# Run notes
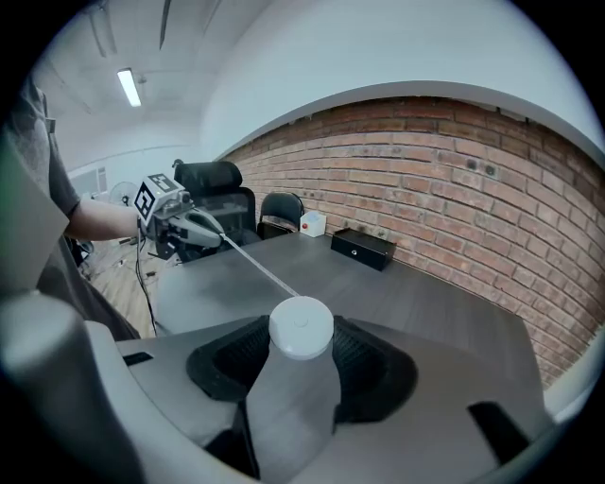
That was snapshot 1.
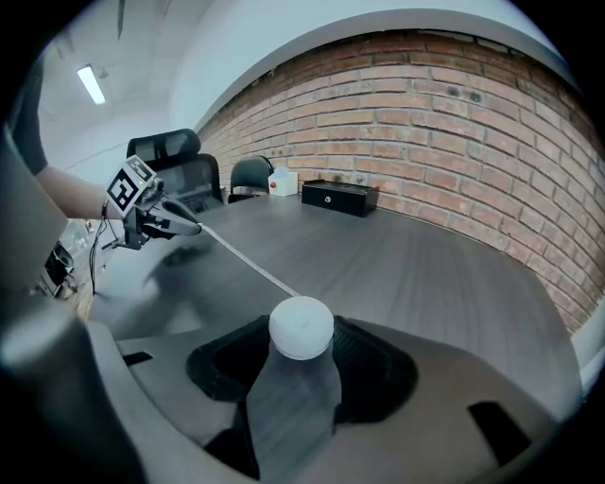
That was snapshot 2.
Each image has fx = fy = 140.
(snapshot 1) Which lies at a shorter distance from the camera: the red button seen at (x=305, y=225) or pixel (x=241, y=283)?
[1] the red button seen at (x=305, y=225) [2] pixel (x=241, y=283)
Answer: 2
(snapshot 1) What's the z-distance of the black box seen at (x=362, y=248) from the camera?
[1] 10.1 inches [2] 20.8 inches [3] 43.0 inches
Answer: 2
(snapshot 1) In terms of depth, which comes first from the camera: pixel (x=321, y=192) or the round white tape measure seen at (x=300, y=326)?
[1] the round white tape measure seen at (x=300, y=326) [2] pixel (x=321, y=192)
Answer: 1
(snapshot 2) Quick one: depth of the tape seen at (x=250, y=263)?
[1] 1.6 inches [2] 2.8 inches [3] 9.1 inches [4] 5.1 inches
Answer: 3
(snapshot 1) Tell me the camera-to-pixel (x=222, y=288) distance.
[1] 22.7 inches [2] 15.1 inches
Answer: 2
